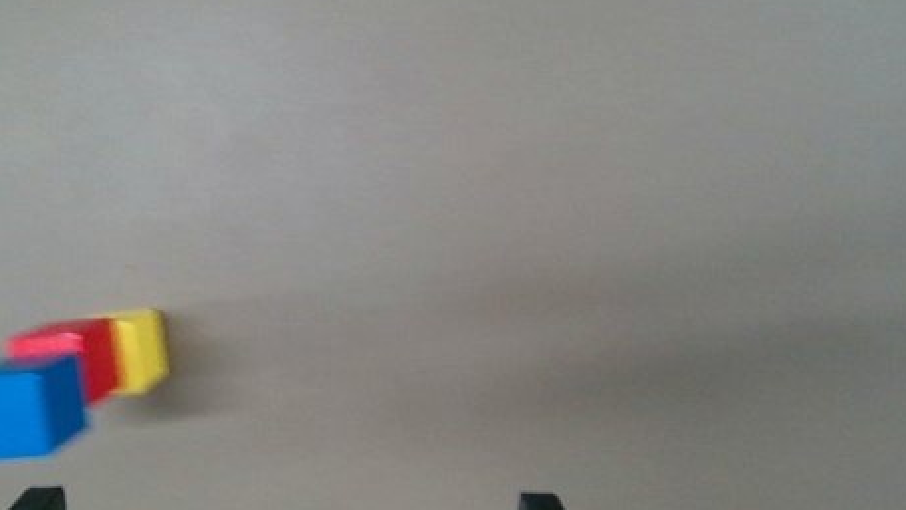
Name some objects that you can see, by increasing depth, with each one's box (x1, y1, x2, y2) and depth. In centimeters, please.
- red cube: [6, 319, 119, 405], 48.1 cm
- yellow cube: [103, 308, 169, 395], 52.4 cm

